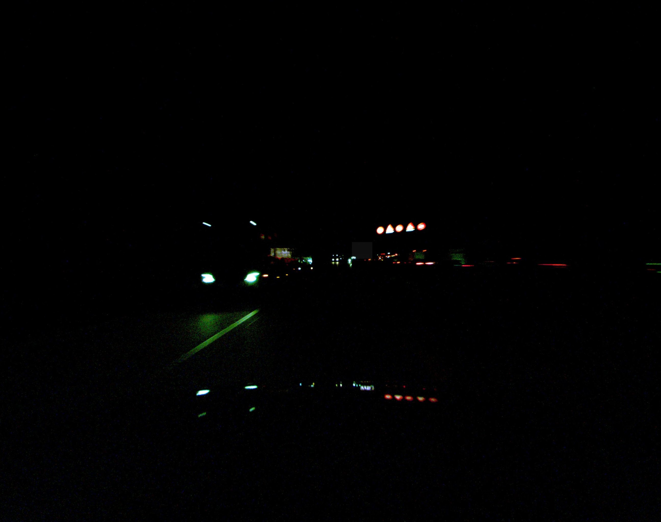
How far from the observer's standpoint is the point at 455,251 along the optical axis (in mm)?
29325

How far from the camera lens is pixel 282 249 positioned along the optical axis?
13.3m

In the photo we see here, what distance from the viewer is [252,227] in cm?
967

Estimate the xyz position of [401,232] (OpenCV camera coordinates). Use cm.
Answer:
(1312, -584, 4348)

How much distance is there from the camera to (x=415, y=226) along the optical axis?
140ft

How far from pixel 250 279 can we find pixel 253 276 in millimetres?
164

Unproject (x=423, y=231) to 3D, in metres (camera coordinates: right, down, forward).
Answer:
(17.03, -5.96, 43.10)

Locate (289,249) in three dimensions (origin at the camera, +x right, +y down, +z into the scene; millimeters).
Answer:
(-2789, -949, 15245)

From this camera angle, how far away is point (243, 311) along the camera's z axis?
811cm

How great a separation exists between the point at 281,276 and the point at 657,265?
515 inches

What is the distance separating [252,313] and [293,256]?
9.25 m

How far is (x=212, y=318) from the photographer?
7159 millimetres

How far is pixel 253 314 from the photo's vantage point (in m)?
7.47

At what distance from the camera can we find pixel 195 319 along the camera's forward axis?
7.02 m

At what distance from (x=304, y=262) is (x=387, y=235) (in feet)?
85.4

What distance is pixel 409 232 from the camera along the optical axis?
4313 centimetres
